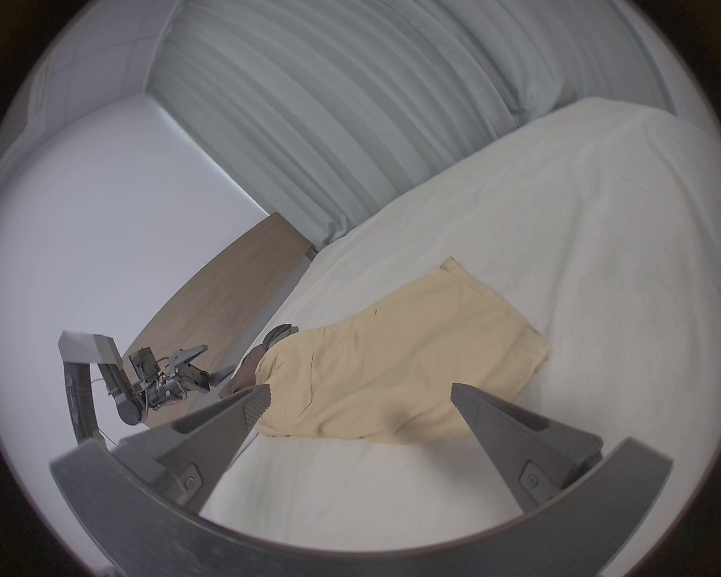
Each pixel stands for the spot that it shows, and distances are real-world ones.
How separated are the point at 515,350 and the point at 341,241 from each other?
113.9 centimetres

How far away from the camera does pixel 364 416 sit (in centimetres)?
19.3

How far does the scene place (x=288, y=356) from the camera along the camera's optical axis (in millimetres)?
362

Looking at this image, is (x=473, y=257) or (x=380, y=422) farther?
(x=473, y=257)

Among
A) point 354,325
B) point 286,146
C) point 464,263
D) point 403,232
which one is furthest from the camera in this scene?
point 286,146

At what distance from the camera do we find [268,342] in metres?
0.578

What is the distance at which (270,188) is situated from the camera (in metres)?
1.183

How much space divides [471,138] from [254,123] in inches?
50.29

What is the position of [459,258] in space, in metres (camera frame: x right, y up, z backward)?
(0.169, 0.054, -0.304)

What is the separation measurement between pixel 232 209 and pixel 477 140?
1561 millimetres

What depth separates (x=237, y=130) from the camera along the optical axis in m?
0.940

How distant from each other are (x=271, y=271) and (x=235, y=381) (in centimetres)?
80.0

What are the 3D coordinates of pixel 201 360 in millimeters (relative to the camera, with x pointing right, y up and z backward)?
(-756, -339, -744)

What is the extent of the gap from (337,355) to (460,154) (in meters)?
1.091

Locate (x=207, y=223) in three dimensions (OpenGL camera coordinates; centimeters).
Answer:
(-97.9, 43.2, -102.4)

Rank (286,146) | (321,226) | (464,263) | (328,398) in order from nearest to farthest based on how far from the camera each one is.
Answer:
(328,398) < (464,263) < (286,146) < (321,226)

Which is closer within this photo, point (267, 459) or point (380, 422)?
point (380, 422)

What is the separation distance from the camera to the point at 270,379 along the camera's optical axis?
0.372 metres

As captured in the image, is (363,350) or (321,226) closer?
(363,350)

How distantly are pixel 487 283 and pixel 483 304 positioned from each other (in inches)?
1.54

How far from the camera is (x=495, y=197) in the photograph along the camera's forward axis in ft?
1.155

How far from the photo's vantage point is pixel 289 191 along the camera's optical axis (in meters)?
1.190

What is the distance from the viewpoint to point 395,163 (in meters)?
0.926
